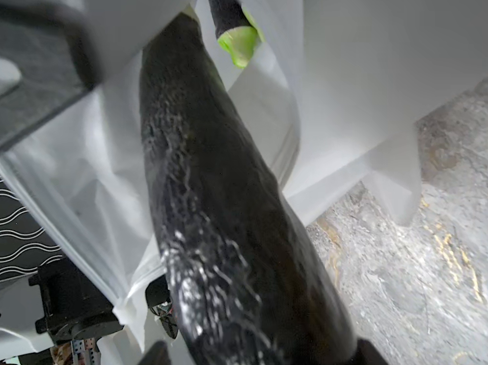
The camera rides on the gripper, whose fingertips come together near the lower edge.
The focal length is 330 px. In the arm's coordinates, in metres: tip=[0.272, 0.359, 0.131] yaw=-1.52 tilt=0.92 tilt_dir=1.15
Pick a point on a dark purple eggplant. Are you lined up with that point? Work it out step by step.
Dark purple eggplant: pixel (263, 319)
Where the gripper would land, going straight down: (439, 263)
Offset right in the picture ≈ 0.017 m (measured in the arm's xy plane; from this camera angle, the point appears left of the landing spot)
Offset up in the picture ≈ 0.024 m (measured in the arm's xy plane; from this camera angle, the point appears below the landing spot)
Picture right, in the arm's axes = (cos(yaw), sin(yaw)) = (cos(-1.52), sin(-1.52)) = (0.051, -0.999)
Picture up, in the arm's axes = (-sin(yaw), cos(yaw)) = (0.999, 0.051)
Move = offset right · picture right + offset up · picture up = 0.017 · (0.051, -0.999) + 0.024 · (0.999, 0.051) = (0.025, -0.016) m
Target = tip + move = (0.272, 0.359) + (0.025, -0.016) = (0.297, 0.343) m
Length of the move = √(0.025² + (-0.016)²) = 0.030 m
Lined up (within 0.02 m)? 0.030 ≥ 0.02, so no
